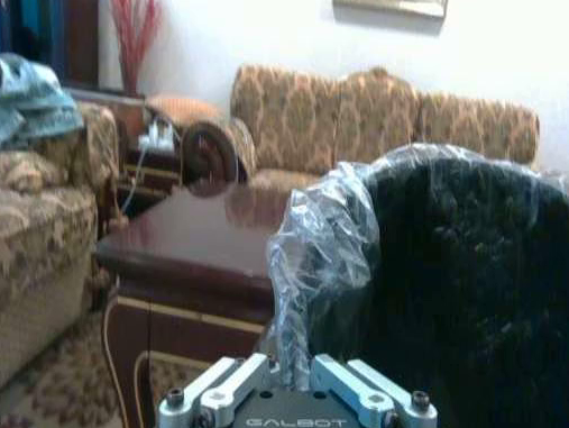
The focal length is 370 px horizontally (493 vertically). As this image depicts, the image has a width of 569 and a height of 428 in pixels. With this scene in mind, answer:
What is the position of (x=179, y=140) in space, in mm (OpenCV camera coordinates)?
(-633, -328, 2155)

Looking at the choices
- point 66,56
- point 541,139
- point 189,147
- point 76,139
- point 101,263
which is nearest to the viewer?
point 101,263

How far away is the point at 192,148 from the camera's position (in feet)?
6.56

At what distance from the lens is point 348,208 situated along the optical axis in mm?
220

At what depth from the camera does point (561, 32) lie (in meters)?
2.71

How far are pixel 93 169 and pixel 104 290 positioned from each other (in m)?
0.40

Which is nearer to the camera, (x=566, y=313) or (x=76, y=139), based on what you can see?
(x=566, y=313)

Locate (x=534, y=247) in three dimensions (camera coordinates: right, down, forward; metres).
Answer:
(0.165, 0.017, 0.248)

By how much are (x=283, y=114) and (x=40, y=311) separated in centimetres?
175.5

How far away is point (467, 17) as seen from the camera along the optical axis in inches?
107.12

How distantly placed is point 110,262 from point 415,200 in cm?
71.7

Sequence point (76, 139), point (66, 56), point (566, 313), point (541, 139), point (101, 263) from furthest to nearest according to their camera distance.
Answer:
point (541, 139), point (66, 56), point (76, 139), point (101, 263), point (566, 313)

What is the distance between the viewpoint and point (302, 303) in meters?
0.19

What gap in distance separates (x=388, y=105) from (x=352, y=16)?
24.02 inches

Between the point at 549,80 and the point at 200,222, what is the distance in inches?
112.68

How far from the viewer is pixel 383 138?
99.73 inches

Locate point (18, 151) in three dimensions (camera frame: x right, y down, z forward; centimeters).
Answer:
(-98.5, -17.5, 129.5)

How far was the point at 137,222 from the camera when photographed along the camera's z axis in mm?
949

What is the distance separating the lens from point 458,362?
0.27 metres

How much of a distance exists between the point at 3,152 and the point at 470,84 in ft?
9.48

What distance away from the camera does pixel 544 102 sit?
109.39 inches

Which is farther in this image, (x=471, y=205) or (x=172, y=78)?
(x=172, y=78)

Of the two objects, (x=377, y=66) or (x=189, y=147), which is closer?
(x=189, y=147)
